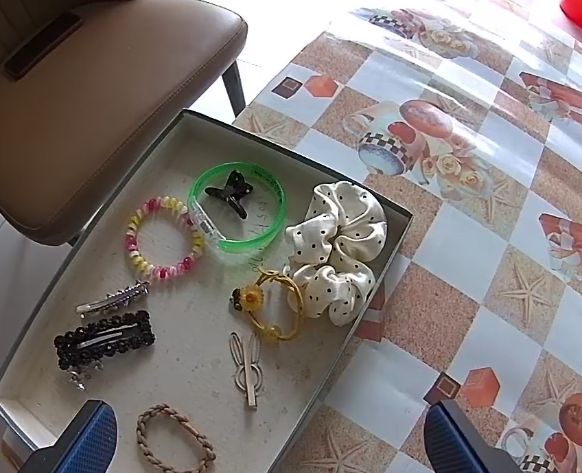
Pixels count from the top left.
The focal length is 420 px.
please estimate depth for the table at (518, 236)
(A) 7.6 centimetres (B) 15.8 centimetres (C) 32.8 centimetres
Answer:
C
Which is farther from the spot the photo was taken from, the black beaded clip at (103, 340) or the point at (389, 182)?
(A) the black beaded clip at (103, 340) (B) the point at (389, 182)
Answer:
B
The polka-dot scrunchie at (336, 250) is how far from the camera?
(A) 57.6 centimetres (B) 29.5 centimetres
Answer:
B
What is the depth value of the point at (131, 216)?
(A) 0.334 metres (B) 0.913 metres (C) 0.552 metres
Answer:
A
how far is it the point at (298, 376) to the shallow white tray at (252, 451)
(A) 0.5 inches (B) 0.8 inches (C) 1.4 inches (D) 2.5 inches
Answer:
D
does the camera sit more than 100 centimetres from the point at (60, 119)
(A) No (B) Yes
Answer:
A
